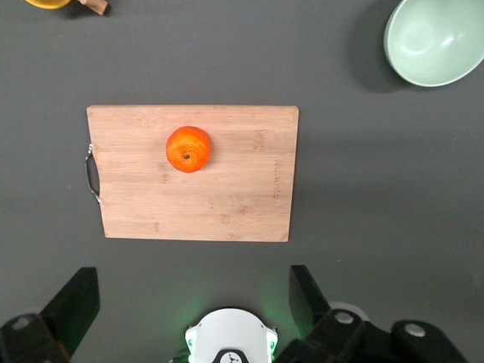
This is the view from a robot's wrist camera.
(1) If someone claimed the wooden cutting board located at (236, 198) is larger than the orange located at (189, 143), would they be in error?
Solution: no
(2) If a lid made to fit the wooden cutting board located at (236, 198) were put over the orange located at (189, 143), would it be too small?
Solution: no
